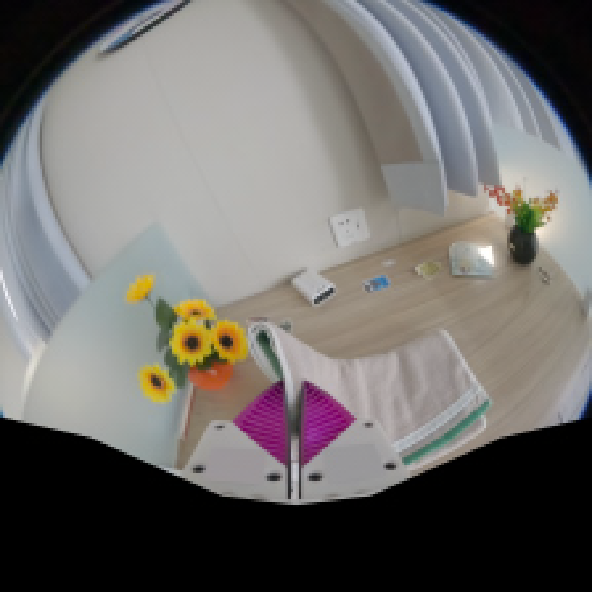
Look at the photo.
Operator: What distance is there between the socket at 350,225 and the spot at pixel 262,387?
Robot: The vector from the socket at 350,225 to the spot at pixel 262,387 has a length of 0.425 meters.
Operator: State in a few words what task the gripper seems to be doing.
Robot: Folding or moving a towel
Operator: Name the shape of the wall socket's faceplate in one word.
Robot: Square
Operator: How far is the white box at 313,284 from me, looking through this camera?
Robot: In this image, the depth of the white box at 313,284 is roughly 0.554 meters.
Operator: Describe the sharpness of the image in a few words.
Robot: Slightly blurry, low resolution
